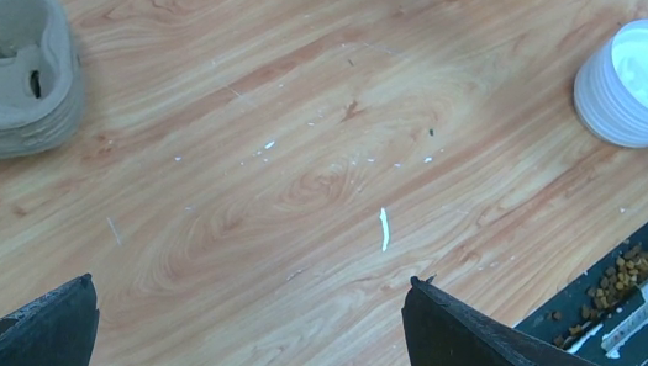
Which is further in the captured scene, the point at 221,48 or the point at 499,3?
the point at 499,3

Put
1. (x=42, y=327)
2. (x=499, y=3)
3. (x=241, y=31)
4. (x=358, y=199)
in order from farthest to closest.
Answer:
1. (x=499, y=3)
2. (x=241, y=31)
3. (x=358, y=199)
4. (x=42, y=327)

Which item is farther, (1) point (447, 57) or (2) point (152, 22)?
(1) point (447, 57)

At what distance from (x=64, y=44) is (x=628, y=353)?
0.443m

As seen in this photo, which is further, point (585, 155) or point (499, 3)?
point (499, 3)

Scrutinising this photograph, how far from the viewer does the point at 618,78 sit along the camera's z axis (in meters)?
0.438

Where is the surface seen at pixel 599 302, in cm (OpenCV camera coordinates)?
(21.4, 9.5, 44.0)

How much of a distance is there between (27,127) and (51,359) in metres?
0.235

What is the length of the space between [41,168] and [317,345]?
23.2 centimetres

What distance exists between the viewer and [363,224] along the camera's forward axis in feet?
1.317

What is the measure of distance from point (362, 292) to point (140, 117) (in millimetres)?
209

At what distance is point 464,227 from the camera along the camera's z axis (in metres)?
0.420

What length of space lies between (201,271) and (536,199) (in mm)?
269

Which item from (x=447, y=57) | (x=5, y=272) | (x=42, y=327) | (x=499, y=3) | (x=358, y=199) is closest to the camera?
(x=42, y=327)

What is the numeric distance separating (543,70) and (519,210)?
0.460 feet

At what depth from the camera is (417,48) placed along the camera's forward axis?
47.9 centimetres

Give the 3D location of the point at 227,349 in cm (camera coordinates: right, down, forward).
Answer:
(-6.4, 11.1, 34.2)

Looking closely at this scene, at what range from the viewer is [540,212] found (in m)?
0.441

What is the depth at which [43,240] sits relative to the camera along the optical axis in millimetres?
340

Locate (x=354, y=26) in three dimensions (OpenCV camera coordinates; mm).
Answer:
(24, -133, 474)

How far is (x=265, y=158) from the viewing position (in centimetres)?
40.5

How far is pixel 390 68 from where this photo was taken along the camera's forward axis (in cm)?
46.5

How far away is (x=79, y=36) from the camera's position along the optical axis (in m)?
0.410
